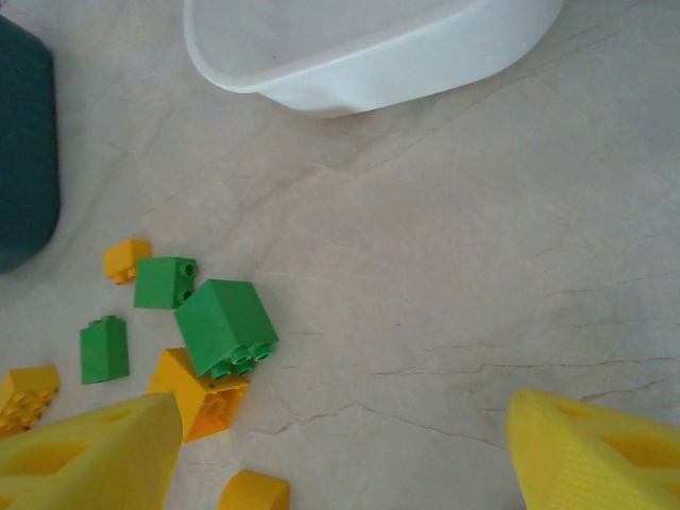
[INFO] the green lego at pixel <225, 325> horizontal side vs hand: Left.
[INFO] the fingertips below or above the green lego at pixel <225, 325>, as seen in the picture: Below.
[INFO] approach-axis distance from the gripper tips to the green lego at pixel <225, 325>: 9.6cm.
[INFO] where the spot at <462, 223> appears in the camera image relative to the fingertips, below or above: Above.
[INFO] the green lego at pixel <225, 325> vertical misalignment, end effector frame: 4.5cm down.
